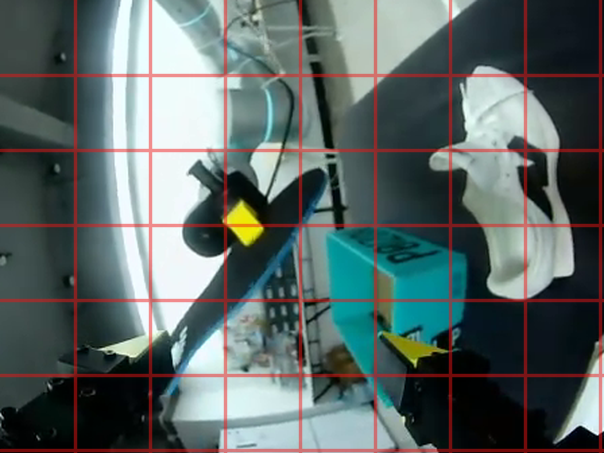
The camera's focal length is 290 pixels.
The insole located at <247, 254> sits 0.2 m from the camera.
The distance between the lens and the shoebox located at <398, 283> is 0.4 m.
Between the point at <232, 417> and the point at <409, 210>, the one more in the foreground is the point at <409, 210>.
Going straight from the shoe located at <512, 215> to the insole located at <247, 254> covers 0.3 m.
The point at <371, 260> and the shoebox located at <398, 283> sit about 0.1 m from each other.
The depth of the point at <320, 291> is 3.5 m.
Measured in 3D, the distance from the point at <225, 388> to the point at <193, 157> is 3.1 m.
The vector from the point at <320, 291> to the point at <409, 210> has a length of 3.0 m.
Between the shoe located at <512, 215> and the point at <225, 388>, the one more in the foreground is the shoe located at <512, 215>.
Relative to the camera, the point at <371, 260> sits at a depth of 0.5 m.
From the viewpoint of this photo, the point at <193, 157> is 3.0 m away.
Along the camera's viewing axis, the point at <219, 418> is 2.8 m out.
